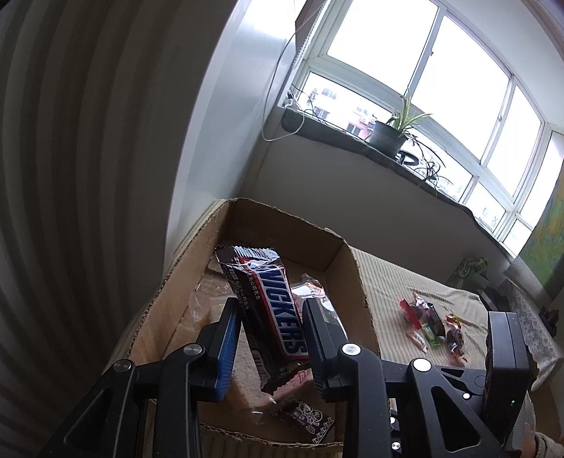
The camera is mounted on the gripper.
distance camera the spot at pixel (119, 255)
Roughly is fine.

Approximately 8in.

What is the distance between the spot at pixel (351, 239) and the spot at pixel (119, 255), measured point to point? Roughly is fine.

Approximately 33in.

Depth to the spot at pixel (434, 126), please. Roughly is fine.

Approximately 53in.

Based on this photo, what's the distance between the spot at pixel (107, 229) and the spot at pixel (434, 126)? Roughly is fine.

Approximately 74in.

How far is the spot at pixel (283, 412) from me, looking through this camera? Roughly is fine.

Approximately 5in.

Is the spot at pixel (452, 152) nearer than 90in to the camera or not?

Yes.

